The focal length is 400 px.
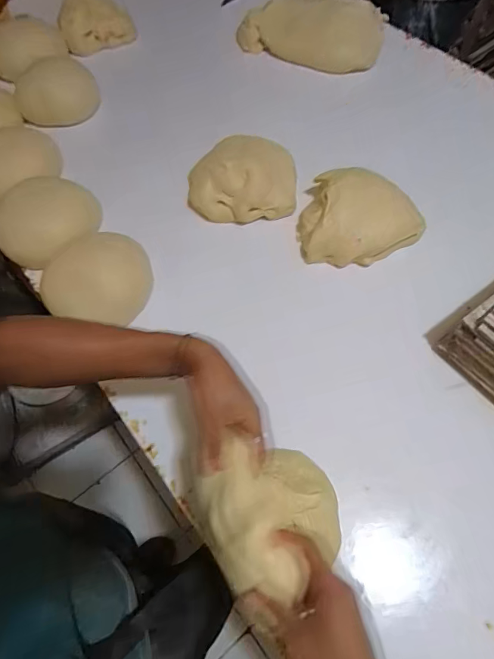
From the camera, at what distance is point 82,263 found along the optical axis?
25.10 inches

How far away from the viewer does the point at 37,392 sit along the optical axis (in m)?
1.324

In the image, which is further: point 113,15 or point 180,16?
point 180,16

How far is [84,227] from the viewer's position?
2.107 ft

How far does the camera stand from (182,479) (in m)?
0.516

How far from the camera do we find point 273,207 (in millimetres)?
675

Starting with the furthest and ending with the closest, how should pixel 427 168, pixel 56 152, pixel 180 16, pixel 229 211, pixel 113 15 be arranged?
pixel 180 16
pixel 427 168
pixel 113 15
pixel 56 152
pixel 229 211

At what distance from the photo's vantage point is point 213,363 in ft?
1.263

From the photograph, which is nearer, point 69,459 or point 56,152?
point 56,152

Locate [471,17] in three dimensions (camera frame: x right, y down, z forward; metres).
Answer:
(0.774, -1.074, 1.350)

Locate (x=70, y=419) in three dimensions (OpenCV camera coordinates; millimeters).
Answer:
(-591, 301, 1338)

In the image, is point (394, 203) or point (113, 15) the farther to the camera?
point (113, 15)

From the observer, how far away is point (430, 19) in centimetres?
105.9

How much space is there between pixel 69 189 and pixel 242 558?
0.619 meters

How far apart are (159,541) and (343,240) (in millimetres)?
1004

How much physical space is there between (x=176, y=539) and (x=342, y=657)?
1.024 metres

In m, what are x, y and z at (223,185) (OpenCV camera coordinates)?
(-0.040, -0.244, 0.672)

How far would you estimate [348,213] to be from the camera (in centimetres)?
62.6

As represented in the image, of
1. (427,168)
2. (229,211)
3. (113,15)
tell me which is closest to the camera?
(229,211)

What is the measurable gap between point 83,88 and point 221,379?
829 mm

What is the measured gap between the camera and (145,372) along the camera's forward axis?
0.402m

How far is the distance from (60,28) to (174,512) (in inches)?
51.19

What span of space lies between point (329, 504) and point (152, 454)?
23.8 cm
